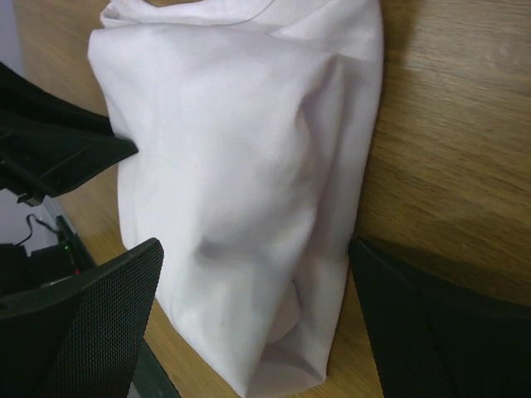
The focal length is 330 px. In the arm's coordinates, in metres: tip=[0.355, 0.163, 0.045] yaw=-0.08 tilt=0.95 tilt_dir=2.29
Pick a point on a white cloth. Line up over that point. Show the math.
White cloth: pixel (244, 99)
Spot straight below the gripper: (254, 243)
Error right in the picture ≈ 0.000 m
Error up in the picture ≈ 0.063 m
Picture right, in the arm's axes = (cos(yaw), sin(yaw)) = (cos(-0.08), sin(-0.08)) = (0.997, -0.080)
Picture up, in the arm's axes = (-sin(yaw), cos(yaw)) = (0.080, 0.997)
Move = error right · picture right + error up · picture up = 0.000 · (0.997, -0.080) + 0.063 · (0.080, 0.997) = (0.005, 0.063) m
Goal = tip + move = (0.355, 0.163) + (0.005, 0.063) = (0.360, 0.226) m
Distance to move = √(0.005² + 0.063²) = 0.063 m
Lined up already (within 0.02 m)? 0.063 ≥ 0.02, so no
